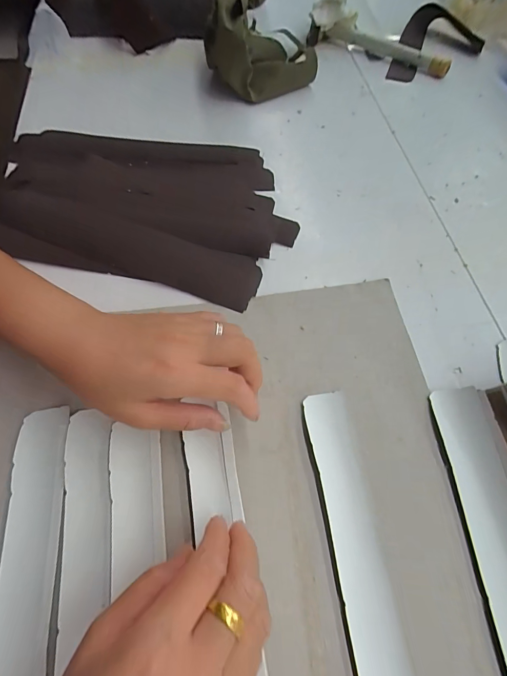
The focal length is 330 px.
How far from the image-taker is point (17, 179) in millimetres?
366

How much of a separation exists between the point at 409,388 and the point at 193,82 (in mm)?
487

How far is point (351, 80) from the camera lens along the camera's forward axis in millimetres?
453

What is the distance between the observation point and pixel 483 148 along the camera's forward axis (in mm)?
385

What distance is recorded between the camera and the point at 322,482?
0.231 m

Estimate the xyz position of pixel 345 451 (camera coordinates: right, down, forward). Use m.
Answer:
(0.067, 0.083, 0.242)

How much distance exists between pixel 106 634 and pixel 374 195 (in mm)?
406

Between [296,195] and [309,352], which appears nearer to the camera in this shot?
[309,352]

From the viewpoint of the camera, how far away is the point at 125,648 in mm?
133

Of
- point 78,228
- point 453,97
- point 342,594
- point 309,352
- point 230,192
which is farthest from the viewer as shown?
point 453,97

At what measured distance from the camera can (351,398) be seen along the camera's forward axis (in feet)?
0.859

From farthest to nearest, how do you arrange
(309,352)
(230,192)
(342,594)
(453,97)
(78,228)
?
(453,97), (230,192), (78,228), (309,352), (342,594)

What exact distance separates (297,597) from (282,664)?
3.4 cm

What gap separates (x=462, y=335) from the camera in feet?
0.949

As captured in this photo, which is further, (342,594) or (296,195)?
(296,195)

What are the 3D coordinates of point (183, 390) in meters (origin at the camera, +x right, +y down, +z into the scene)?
(-0.041, 0.031, 0.192)

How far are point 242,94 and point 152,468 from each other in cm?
45.9

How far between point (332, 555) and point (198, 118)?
55.0 centimetres

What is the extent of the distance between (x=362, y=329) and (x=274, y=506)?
6.30 inches

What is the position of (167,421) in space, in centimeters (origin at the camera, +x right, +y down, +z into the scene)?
(-5.4, 5.2, 20.7)

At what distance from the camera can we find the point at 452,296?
1.005 ft

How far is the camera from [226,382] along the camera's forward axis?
0.200 metres

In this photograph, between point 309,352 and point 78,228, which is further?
point 78,228
